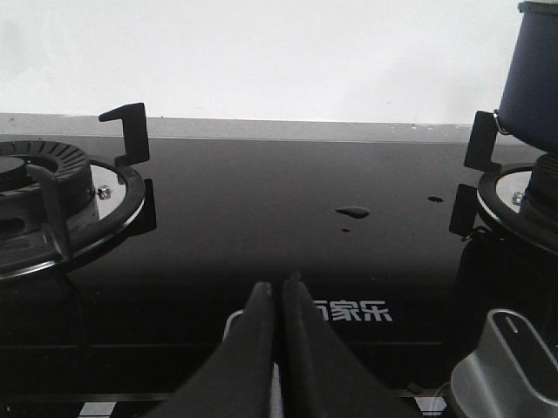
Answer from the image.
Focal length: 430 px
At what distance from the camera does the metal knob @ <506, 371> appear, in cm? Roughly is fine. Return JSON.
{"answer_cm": 16}
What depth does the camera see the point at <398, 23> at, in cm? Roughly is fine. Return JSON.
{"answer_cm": 51}
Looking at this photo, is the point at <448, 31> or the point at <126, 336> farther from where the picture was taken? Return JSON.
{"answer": "point at <448, 31>"}
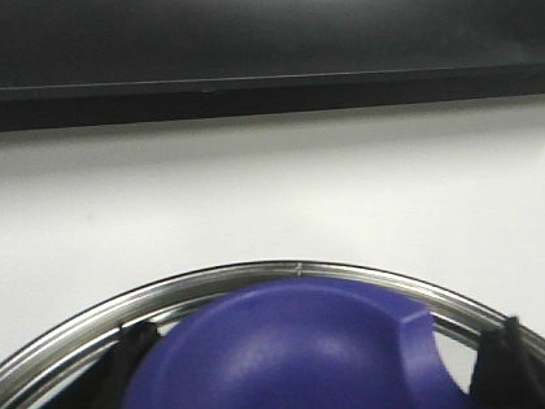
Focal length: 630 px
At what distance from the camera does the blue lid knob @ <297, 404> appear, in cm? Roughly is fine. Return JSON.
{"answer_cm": 10}
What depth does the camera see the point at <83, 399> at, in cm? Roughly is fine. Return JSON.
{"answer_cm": 8}
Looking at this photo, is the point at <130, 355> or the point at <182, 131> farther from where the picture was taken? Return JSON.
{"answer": "point at <182, 131>"}
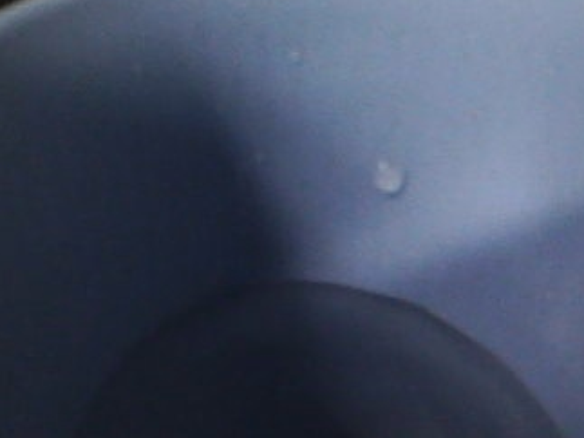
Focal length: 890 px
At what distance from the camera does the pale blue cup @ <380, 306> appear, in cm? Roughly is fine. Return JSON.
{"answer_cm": 11}
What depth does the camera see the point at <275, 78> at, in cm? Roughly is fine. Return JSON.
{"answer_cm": 11}
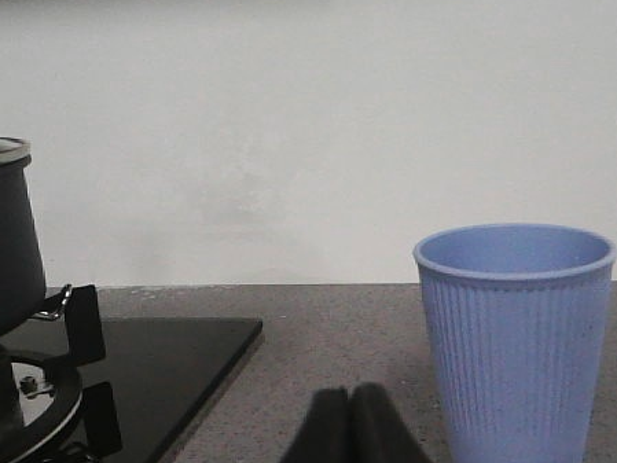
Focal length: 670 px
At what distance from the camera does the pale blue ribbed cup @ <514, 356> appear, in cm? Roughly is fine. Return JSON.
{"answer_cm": 25}
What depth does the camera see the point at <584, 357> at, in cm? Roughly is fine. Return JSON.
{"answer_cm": 25}
